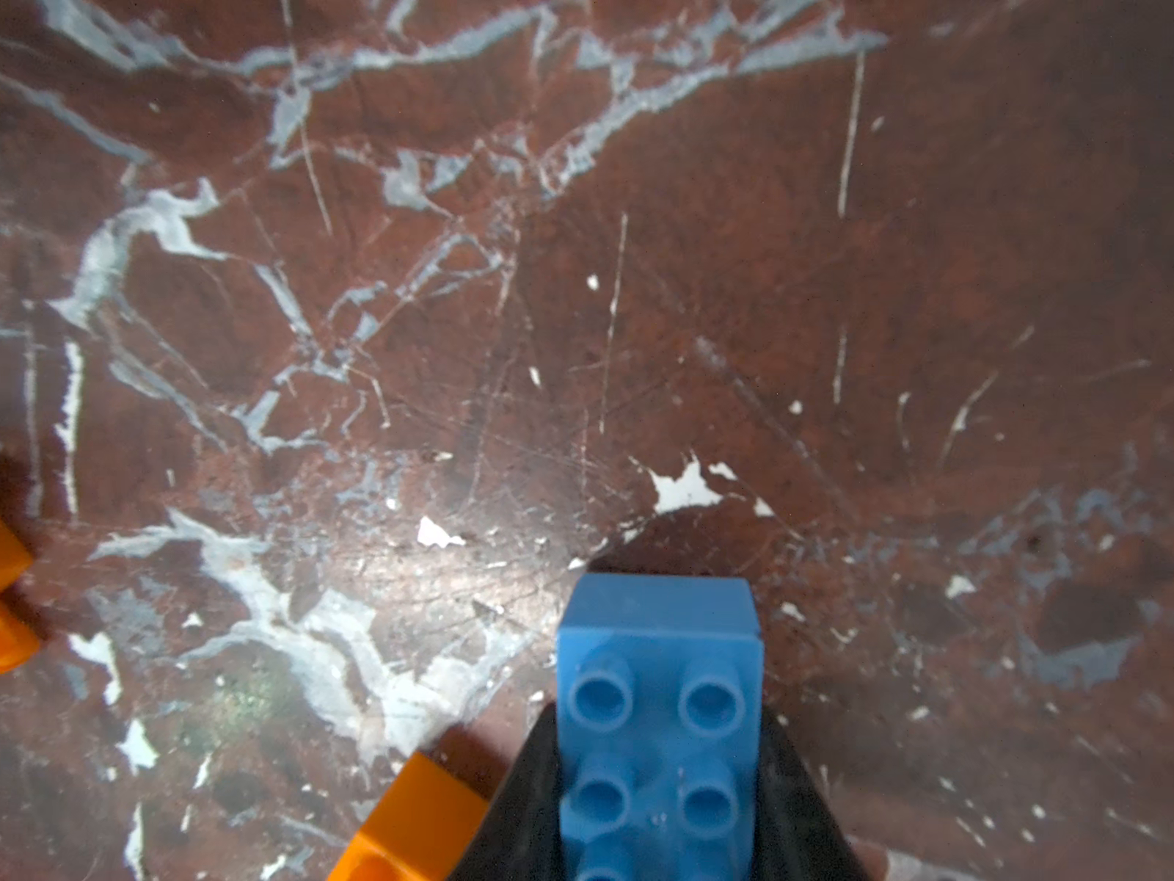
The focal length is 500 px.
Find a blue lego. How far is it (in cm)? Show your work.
Location: (656, 637)
Edges: (558, 727), (759, 727)
Span in the image = 759 - 558 = 201 px
Real span ≈ 3.1 cm
Depth = focal length × real span / span in the image = 500 × 3.1 / 201 = 7.7 cm
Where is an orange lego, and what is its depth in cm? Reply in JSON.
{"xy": [412, 839], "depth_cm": 9.4}
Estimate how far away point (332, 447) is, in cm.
9.7
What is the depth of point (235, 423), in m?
0.098
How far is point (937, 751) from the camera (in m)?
0.095
